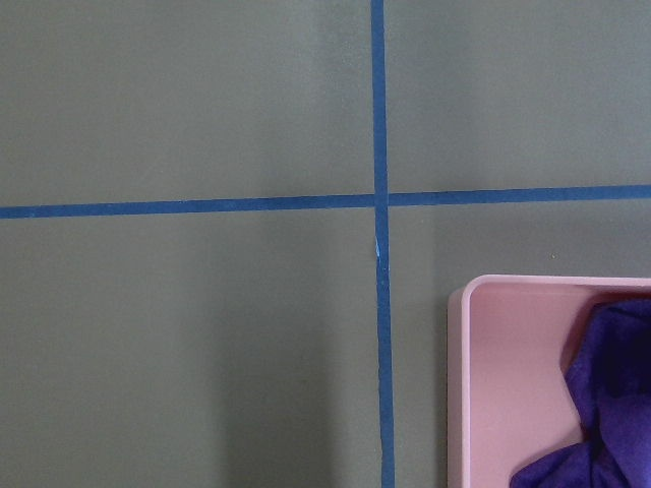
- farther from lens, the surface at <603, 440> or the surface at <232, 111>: the surface at <232, 111>
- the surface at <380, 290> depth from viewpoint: 36.5 cm
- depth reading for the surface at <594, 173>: 35.6 cm
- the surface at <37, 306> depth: 38.9 cm
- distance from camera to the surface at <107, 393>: 37.8 cm
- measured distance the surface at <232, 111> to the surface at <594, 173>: 28.7 cm
